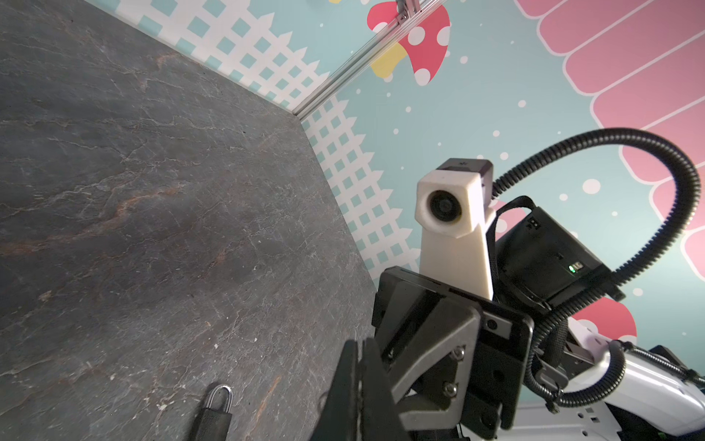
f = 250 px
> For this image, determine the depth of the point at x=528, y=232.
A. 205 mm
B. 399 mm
A. 205 mm
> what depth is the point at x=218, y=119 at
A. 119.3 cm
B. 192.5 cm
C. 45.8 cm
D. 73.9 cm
C. 45.8 cm
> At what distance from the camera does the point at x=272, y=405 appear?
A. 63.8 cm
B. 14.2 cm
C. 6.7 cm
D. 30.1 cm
D. 30.1 cm
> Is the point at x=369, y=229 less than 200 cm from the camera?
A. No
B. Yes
B. Yes
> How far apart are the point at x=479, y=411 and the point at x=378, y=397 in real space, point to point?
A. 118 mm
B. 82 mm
A. 118 mm
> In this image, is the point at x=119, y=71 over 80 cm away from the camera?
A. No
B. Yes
A. No
